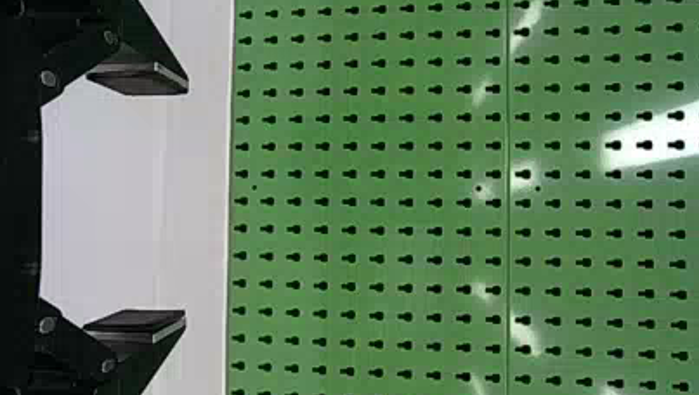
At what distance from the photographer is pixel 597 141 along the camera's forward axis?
626 mm

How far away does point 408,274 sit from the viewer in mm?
662

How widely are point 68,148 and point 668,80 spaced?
859 mm

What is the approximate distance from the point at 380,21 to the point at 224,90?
0.338 meters

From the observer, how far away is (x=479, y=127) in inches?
26.39

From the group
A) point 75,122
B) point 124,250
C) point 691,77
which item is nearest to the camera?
point 75,122

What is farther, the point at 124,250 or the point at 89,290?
the point at 124,250

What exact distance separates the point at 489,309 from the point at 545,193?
223mm

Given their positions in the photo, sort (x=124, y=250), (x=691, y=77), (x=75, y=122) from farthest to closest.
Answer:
(x=691, y=77) → (x=124, y=250) → (x=75, y=122)

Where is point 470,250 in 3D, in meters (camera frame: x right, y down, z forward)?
(0.213, 0.093, 0.650)

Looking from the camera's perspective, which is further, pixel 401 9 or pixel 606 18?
pixel 401 9

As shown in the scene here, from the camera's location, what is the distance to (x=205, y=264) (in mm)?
643

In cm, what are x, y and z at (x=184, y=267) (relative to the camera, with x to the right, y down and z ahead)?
(-25.5, 10.9, 58.0)

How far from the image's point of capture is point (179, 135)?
0.571 metres

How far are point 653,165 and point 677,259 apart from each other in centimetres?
16.0

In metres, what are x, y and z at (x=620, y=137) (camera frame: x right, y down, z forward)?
(0.459, -0.102, 0.622)

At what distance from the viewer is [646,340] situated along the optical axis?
1.979 feet

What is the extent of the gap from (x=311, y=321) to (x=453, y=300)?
10.13 inches

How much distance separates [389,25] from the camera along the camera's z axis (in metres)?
0.740

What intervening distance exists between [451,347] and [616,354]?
274mm

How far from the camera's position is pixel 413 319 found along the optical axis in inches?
25.77

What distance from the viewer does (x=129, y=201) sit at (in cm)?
45.2
